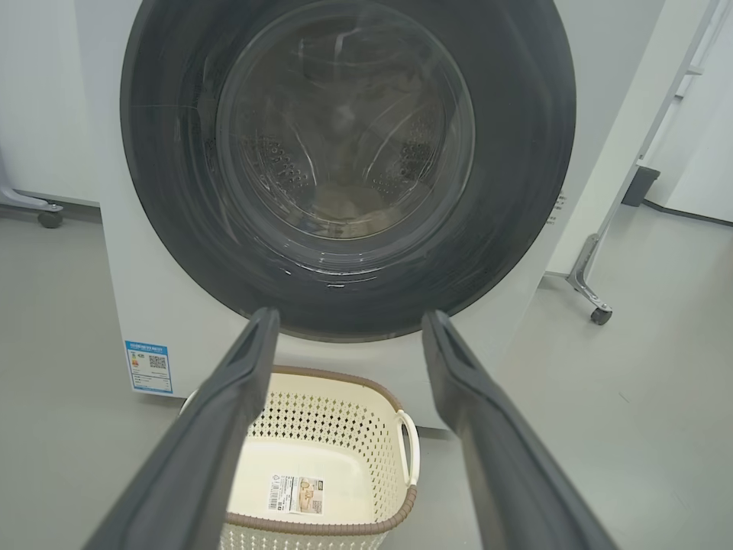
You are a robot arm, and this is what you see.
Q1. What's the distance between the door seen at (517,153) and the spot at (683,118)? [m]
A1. 3.554 m

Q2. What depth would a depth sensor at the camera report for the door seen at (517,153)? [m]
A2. 0.413 m

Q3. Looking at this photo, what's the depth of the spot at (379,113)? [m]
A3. 0.442 m

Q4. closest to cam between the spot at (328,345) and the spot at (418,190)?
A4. the spot at (418,190)

